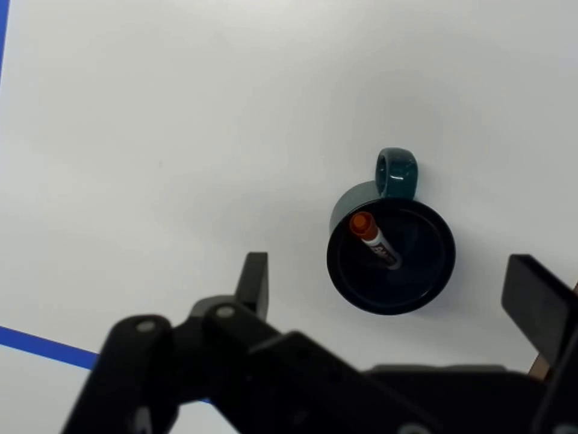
<question>What's the distance from my viewpoint to the slim white marker seen at (379, 244)?
A) 736 millimeters B) 1504 millimeters C) 3072 millimeters D) 360 millimeters</question>
<answer>D)</answer>
<question>I need the actual distance from the slim white marker seen at (379, 244) to the spot at (80, 232), not the on-screen one.
A) 609 millimeters B) 152 millimeters C) 305 millimeters D) 76 millimeters</question>
<answer>C)</answer>
<question>How far is the spot at (431, 93) from where the picture was taken?
A) 402 millimeters B) 632 millimeters C) 163 millimeters D) 256 millimeters</question>
<answer>A)</answer>
<question>Which would the camera see as farther away: the spot at (503, 143) or the spot at (88, 363)?
A) the spot at (88, 363) B) the spot at (503, 143)</question>
<answer>A)</answer>
<question>Is the spot at (161, 263) nearer to the camera than the spot at (242, 281), or the other way round?
A) the spot at (161, 263) B) the spot at (242, 281)</question>
<answer>B)</answer>
<question>Say whether the spot at (80, 232) sits closer to the lens than the spot at (237, 311) does.
A) No B) Yes</question>
<answer>A)</answer>
